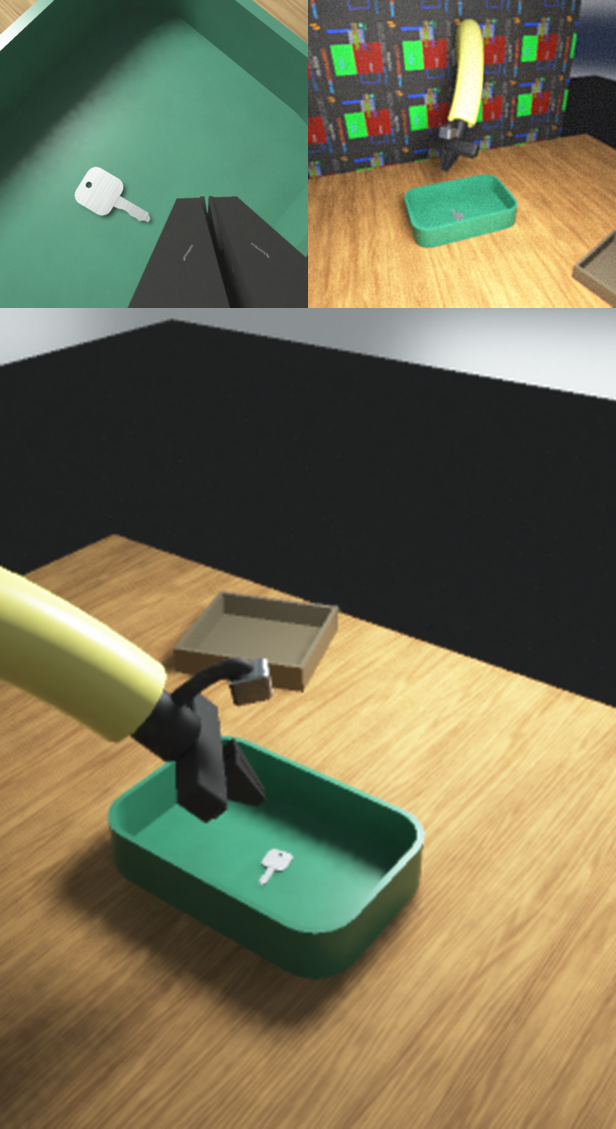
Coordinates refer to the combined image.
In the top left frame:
Q1. Please report the distance between the lens and the spot at 245,79. In centimetres, please. Digits only.
A1. 22.1

Q2. Compute the depth of the spot at 201,77 in camera coordinates. In centimetres, please. Digits only.
A2. 22.2

Q3. please estimate depth for the bin at pixel 129,120
In centimetres, please. Digits only.
A3. 21.8

Q4. Measure the key at pixel 106,195 to the bin at pixel 129,120, straight line. In centimetres, please. Digits only.
A4. 4.9

Q5. distance camera the key at pixel 106,195
In centimetres, please. Digits only.
A5. 20.6

Q6. I need the actual distance from the spot at 201,77 to the spot at 105,31, not the on-screen one. In centimetres, please. Digits only.
A6. 7.1

Q7. Estimate how far from the lens the spot at 43,254 is. In centimetres, please. Digits only.
A7. 20.4

